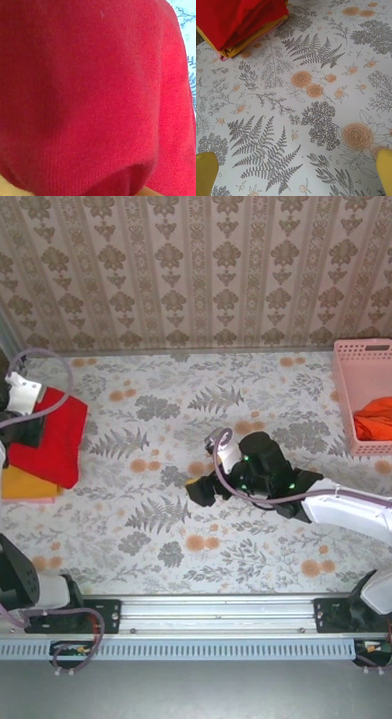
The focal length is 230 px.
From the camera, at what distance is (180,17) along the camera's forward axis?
32.1 centimetres

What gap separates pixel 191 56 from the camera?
12.04 inches

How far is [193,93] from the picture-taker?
0.29 m

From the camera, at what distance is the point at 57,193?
0.167 ft

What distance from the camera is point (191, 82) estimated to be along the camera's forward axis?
0.979ft
